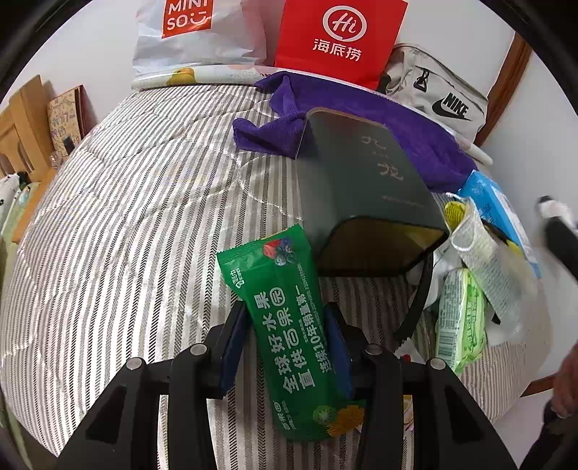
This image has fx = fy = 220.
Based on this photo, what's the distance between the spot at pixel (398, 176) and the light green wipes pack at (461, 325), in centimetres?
10.5 cm

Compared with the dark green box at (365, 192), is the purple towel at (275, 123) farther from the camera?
yes

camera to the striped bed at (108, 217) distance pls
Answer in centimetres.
13.8 cm

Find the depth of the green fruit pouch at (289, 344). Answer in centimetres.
10.3 cm

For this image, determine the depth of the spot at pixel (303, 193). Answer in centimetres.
16.5 cm

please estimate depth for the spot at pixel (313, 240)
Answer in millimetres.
132 mm

